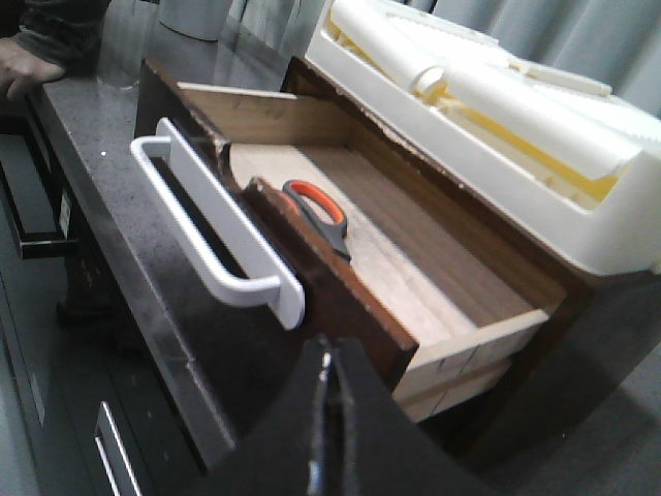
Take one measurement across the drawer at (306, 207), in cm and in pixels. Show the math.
Actual size ~ 33.3 cm
Endpoints: (145, 71), (503, 372)
Size in pixels = sqrt((503 - 145)**2 + (372 - 71)**2) = 468 px
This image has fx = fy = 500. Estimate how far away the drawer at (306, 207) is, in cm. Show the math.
Distance from the camera = focal length * actual size / size in pixels = 500 * 33.3 / 468 = 35.6 cm
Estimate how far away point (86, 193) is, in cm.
58.1
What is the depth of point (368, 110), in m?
0.412
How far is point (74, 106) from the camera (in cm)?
68.3
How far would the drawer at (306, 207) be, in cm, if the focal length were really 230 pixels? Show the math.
Distance from the camera = focal length * actual size / size in pixels = 230 * 33.3 / 468 = 16.4 cm
